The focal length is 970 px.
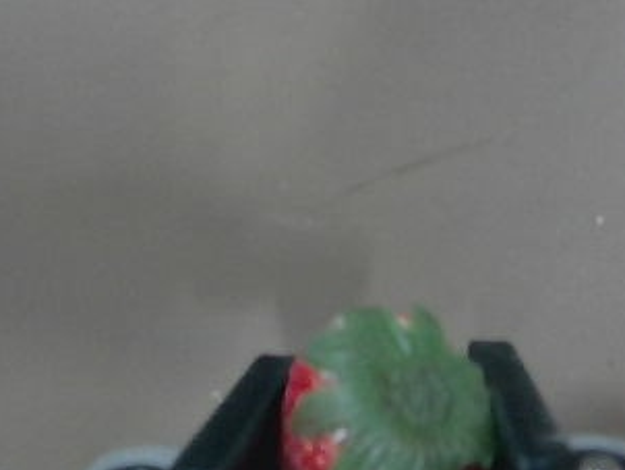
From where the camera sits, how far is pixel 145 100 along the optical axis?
0.536ft

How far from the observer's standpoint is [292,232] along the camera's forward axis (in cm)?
17.7

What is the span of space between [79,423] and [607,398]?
0.107m

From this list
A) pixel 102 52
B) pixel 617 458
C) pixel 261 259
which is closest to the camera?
pixel 617 458

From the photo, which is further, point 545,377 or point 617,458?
point 545,377

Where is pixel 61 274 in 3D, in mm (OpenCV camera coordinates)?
(-46, 7, 177)

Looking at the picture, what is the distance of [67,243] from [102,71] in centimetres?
3.3

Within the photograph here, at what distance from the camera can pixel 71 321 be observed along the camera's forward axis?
0.597ft

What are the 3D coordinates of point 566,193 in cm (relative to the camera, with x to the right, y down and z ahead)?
(4.7, -0.8, 17.8)

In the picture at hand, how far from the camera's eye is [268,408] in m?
0.138

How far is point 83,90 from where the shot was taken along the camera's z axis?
0.530ft

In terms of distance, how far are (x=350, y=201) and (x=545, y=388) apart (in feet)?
0.195

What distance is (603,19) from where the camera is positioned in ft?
0.537

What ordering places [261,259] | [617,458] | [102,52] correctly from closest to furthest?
1. [617,458]
2. [102,52]
3. [261,259]

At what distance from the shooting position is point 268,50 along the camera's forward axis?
0.161m

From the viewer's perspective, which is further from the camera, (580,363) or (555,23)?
(580,363)

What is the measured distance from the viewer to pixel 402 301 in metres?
0.186

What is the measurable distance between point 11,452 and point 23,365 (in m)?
0.021

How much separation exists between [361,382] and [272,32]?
0.061m

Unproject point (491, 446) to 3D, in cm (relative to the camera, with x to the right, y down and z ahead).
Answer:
(2.4, 2.9, 13.4)

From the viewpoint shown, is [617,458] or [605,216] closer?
[617,458]

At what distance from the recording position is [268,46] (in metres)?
0.161

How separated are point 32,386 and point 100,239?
0.035 metres
